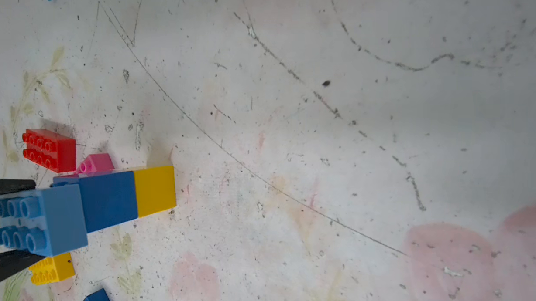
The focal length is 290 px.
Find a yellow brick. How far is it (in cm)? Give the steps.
Location: (154, 180)
Endpoints: (153, 168), (157, 212)
Size in the image = √((157 - 153)² + (212 - 168)²) = 44 px
True size ≈ 3.1 cm
Distance from the camera = focal length × true size / size in the image = 290 × 3.1 / 44 = 20.4 cm
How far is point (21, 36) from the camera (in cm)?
33.1
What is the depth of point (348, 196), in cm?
16.5
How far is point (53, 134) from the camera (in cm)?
31.6
